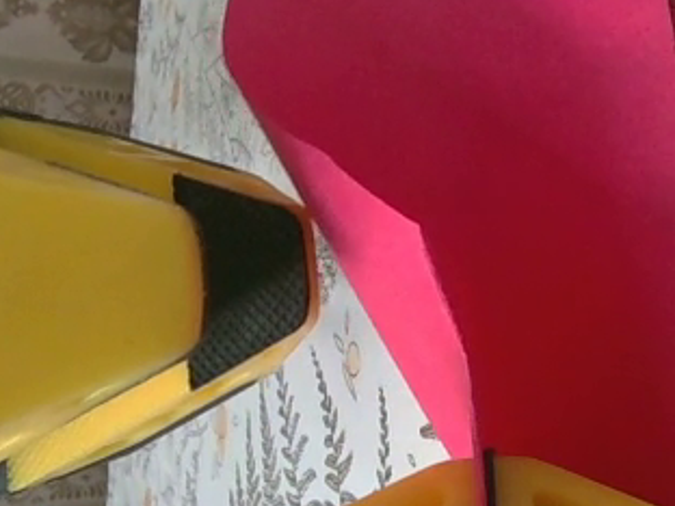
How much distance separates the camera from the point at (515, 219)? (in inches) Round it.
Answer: approximately 4 in
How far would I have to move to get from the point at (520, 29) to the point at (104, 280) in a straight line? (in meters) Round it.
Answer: approximately 0.06 m
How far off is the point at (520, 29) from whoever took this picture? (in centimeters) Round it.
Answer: approximately 11 cm
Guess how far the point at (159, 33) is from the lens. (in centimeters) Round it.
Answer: approximately 48 cm
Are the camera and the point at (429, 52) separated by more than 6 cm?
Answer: yes
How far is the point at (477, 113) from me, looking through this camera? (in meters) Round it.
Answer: approximately 0.12 m
